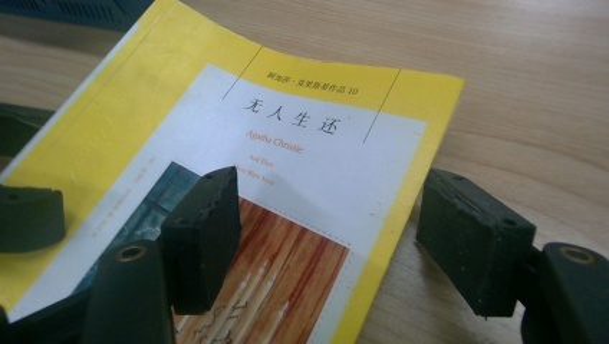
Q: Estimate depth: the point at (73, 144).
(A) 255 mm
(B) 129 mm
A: B
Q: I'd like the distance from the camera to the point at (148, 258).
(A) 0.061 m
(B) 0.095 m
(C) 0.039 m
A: A
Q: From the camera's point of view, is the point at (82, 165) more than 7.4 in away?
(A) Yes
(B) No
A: B
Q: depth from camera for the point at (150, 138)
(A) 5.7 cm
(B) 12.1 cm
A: B
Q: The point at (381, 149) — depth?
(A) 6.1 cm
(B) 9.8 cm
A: B
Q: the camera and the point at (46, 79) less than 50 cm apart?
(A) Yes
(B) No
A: A
